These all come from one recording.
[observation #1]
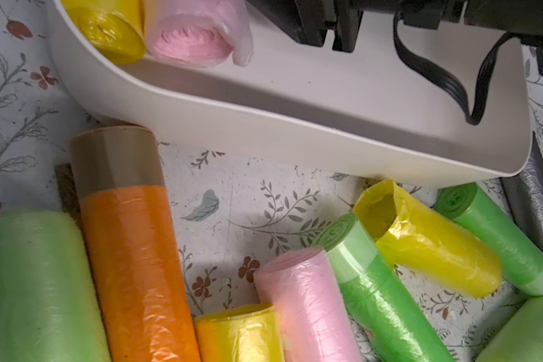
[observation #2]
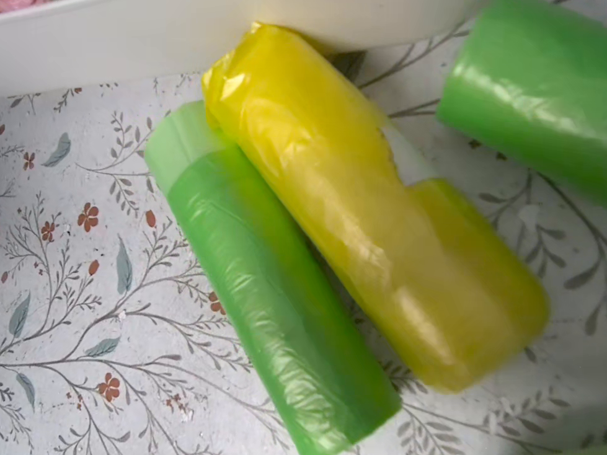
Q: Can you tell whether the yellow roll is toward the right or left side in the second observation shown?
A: right
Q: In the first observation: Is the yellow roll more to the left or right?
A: right
